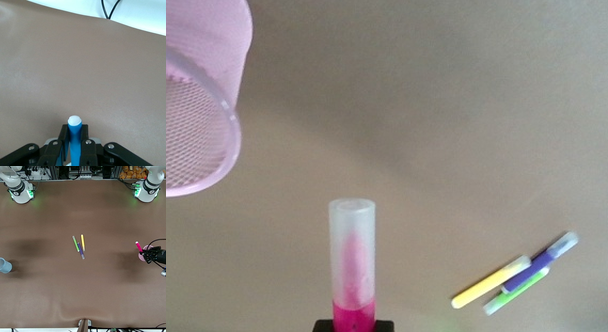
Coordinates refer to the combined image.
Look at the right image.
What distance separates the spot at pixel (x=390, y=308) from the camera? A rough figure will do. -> 22 in.
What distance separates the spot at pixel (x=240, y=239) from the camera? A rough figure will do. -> 16 in.
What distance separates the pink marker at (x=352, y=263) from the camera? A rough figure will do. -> 5 in.
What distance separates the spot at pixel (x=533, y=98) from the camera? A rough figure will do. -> 13 in.
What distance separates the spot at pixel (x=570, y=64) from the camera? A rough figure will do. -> 12 in.
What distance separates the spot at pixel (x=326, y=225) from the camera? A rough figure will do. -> 16 in.
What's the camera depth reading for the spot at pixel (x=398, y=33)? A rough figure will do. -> 11 in.
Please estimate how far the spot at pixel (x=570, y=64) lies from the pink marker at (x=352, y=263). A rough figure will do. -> 9 in.
